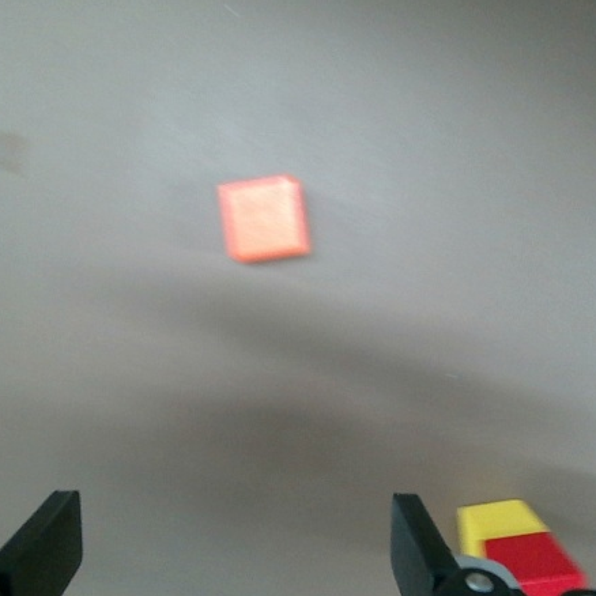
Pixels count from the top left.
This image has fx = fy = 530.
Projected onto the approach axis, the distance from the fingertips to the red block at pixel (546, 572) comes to 16 cm.
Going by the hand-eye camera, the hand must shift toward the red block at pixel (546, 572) down.
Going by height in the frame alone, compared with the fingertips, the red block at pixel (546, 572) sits lower.
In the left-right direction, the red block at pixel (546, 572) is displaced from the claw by 19 cm to the right.
